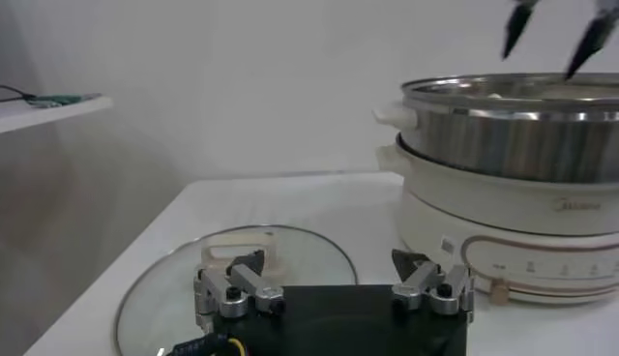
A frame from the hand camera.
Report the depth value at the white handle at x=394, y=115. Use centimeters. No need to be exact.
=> 38 cm
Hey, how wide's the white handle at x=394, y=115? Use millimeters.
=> 49 mm
